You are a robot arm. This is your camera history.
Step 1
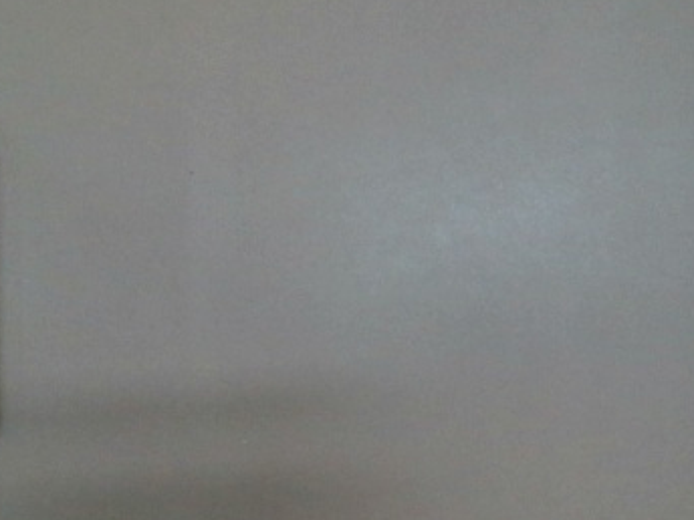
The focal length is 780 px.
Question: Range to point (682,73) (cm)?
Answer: About 62 cm

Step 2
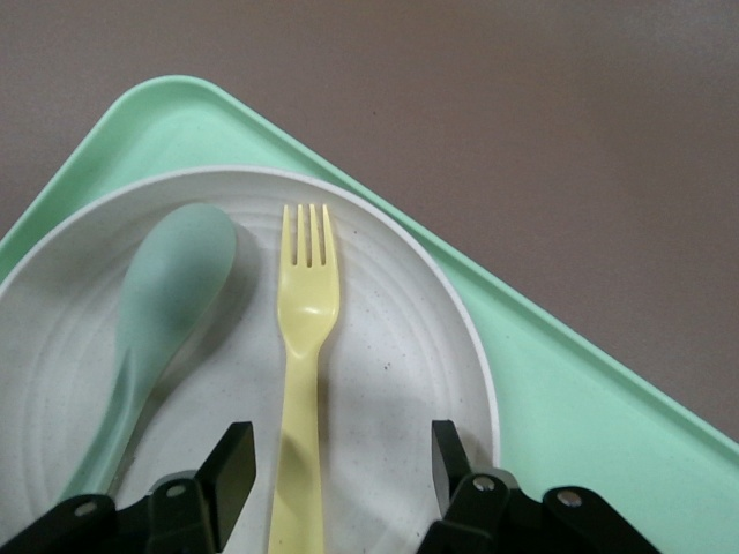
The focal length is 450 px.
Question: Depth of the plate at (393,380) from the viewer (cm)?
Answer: About 18 cm

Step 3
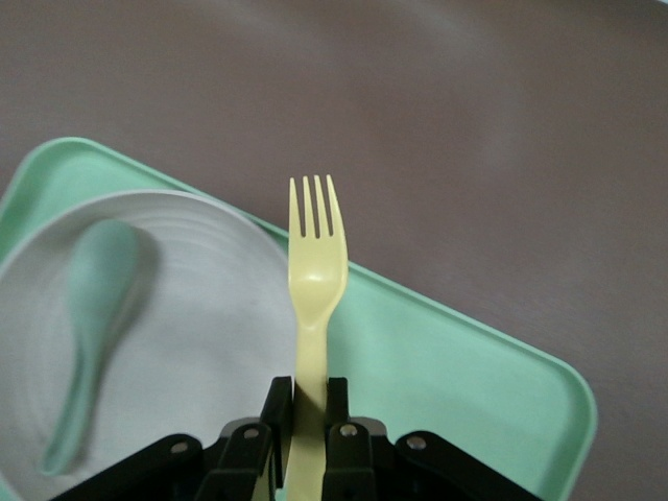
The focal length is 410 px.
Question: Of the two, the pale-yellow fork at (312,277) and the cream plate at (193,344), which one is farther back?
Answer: The cream plate

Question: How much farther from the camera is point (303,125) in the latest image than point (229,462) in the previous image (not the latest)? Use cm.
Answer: 13 cm

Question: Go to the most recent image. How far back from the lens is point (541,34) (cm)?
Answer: About 26 cm

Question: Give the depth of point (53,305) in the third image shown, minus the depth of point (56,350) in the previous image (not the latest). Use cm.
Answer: 6 cm

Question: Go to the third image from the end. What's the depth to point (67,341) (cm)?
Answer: About 62 cm

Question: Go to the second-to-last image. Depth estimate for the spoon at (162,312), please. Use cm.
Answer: About 16 cm

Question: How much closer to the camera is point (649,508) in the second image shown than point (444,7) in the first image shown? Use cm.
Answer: 45 cm

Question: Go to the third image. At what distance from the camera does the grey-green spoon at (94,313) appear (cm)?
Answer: About 23 cm

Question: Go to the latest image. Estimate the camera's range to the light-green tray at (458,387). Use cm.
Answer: About 24 cm

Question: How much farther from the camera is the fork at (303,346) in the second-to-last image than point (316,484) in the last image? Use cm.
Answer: 4 cm

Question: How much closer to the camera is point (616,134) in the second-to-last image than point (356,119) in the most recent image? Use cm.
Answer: 6 cm

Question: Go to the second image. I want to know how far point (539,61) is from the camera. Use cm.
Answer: About 20 cm

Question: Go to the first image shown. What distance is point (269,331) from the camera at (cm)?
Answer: About 61 cm

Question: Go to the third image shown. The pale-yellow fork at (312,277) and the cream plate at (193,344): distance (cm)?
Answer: About 11 cm

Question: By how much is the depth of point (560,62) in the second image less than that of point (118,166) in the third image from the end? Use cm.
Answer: 42 cm

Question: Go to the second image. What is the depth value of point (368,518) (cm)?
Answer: About 17 cm

